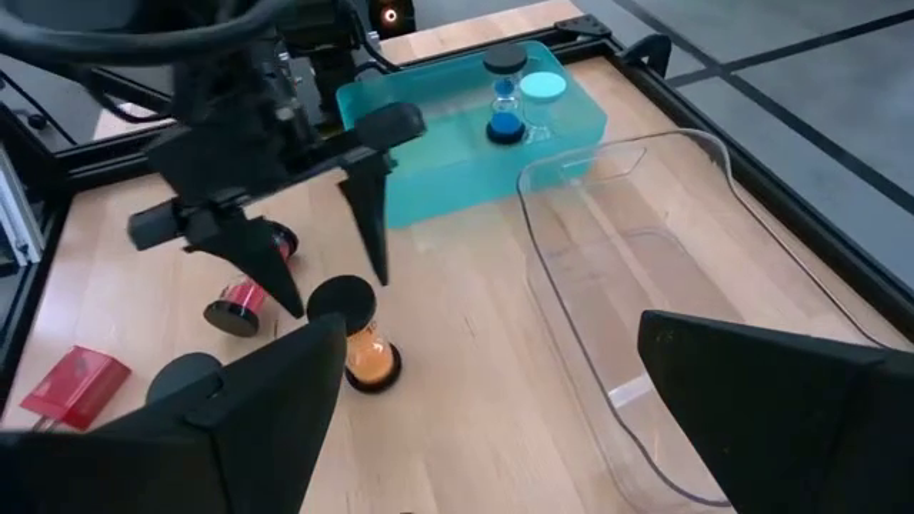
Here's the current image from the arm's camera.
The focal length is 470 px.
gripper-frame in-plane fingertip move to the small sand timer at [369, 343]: 0.07 m to the left and 0.12 m down
